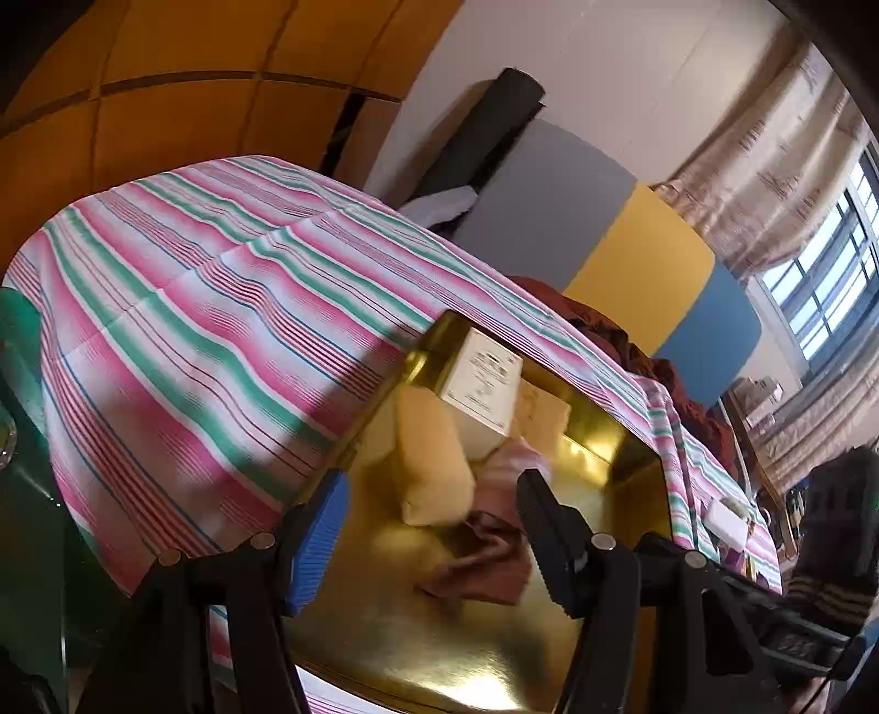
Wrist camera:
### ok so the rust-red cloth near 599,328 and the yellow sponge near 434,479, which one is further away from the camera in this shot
the rust-red cloth

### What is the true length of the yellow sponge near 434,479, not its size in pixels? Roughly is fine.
approximately 78 millimeters

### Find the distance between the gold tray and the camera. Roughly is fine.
approximately 145 millimeters

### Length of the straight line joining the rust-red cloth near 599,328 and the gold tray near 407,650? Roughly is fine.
approximately 727 millimeters

